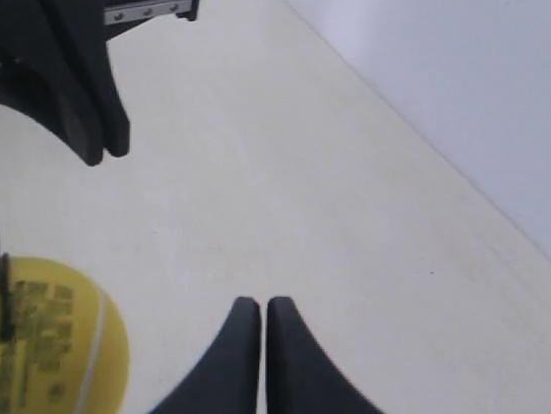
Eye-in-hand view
Farther one, the point at x=89, y=39 or the point at x=544, y=19?
point at x=544, y=19
Please determine whether the point at x=184, y=33 is closer to the camera than the point at x=220, y=211.
no
Using depth, how far is the point at x=89, y=39 from the point at x=220, y=211? (Unit: metres) Leave out the unit.
0.260
Say whether the point at x=434, y=213 is located less than 0.99 m from the camera that shot this.
yes
